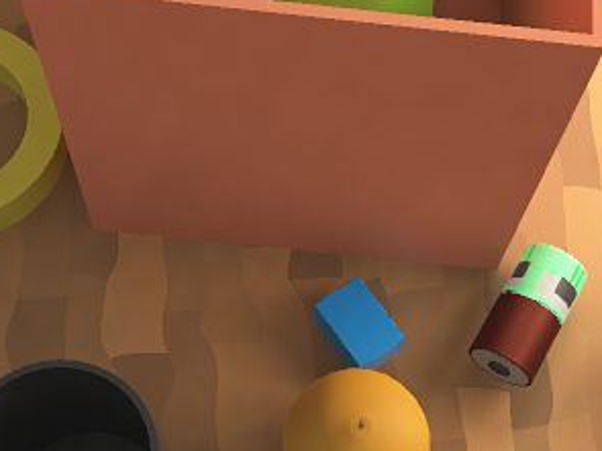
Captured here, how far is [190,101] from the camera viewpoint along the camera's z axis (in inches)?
19.74

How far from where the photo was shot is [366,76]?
18.47 inches

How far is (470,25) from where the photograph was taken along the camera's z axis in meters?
0.435

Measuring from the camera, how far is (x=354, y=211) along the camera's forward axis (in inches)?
23.07

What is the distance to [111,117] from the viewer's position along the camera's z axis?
1.712 feet

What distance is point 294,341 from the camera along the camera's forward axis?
0.621 m

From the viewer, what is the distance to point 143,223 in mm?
626

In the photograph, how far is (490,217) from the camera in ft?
1.893
